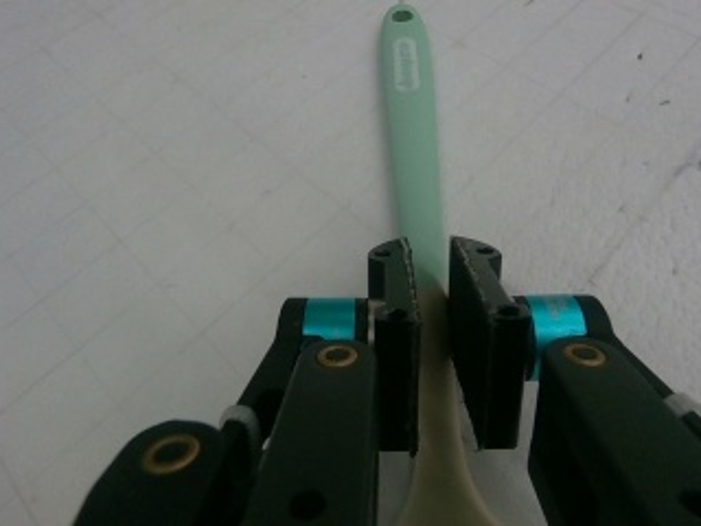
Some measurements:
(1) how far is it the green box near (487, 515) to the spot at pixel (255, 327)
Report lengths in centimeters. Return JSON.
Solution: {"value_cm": null}
(2) Camera distance of the spot at pixel (631, 257), in centimeters? Return JSON.
Solution: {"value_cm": 11.1}
(3) Can you tell how far the mint-handled spatula is from the camera, in centimeters? Return JSON.
Solution: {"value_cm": 13.7}
